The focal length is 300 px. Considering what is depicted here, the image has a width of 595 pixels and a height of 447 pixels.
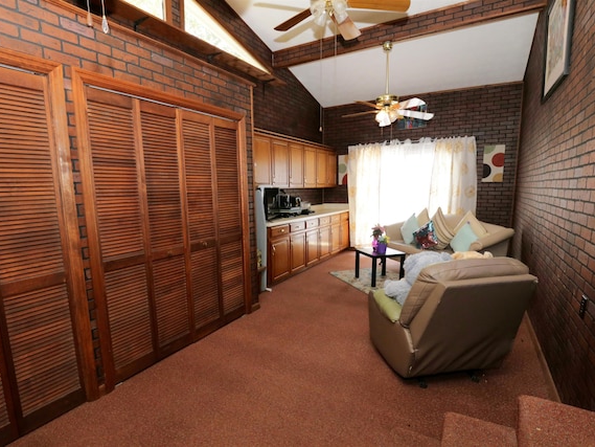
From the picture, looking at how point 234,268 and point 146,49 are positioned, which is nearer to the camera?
point 146,49

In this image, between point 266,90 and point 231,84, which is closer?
point 231,84

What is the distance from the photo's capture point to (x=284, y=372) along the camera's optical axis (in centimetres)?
228

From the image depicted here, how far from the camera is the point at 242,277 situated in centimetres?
316

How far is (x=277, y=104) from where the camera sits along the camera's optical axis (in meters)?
5.13

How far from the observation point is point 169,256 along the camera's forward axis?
2413mm

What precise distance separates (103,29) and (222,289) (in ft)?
7.06

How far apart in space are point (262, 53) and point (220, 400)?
177 inches

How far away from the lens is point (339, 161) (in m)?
6.36

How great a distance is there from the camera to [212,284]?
111 inches

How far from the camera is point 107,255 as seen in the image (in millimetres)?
2027

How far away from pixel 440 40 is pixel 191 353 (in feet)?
15.5

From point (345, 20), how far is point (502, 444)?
2884 mm

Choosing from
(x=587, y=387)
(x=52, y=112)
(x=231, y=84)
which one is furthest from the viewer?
(x=231, y=84)

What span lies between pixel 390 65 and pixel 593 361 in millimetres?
4531

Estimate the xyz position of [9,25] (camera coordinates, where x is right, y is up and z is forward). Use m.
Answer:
(-1.45, 1.00, 1.57)

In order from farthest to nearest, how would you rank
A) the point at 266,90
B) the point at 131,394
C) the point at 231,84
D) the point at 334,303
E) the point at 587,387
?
1. the point at 266,90
2. the point at 334,303
3. the point at 231,84
4. the point at 131,394
5. the point at 587,387

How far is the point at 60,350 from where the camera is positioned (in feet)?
6.10

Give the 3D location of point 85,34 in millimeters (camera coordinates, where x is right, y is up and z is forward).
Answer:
(-1270, 1134, 1850)

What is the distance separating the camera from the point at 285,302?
11.9 ft

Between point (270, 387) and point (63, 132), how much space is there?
2.04m

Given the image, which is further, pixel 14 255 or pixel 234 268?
pixel 234 268

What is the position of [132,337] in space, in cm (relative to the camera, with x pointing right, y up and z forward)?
(-119, -82, 222)
